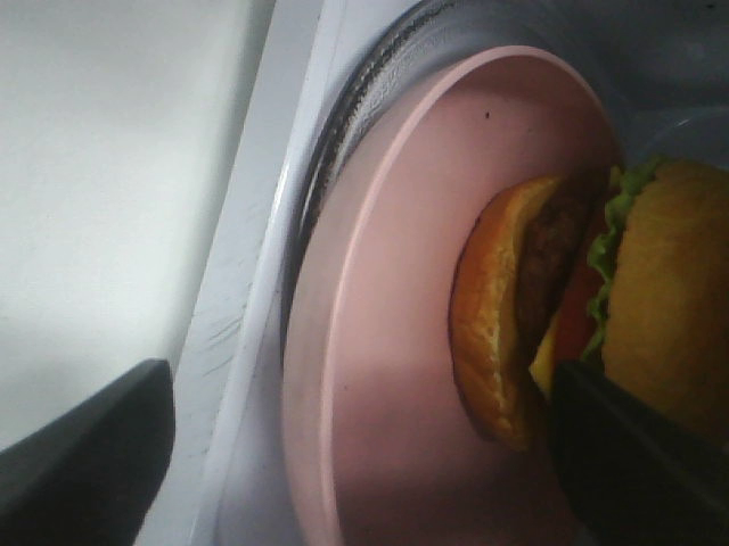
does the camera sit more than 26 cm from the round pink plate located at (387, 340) nope
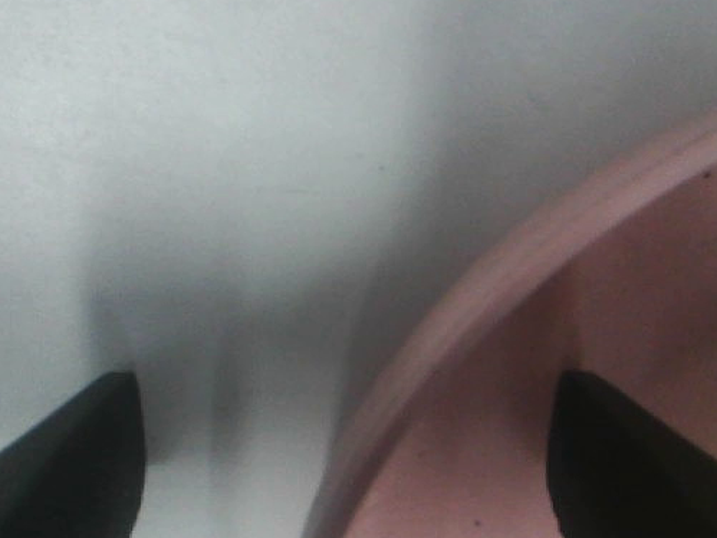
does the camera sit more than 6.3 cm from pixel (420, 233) yep
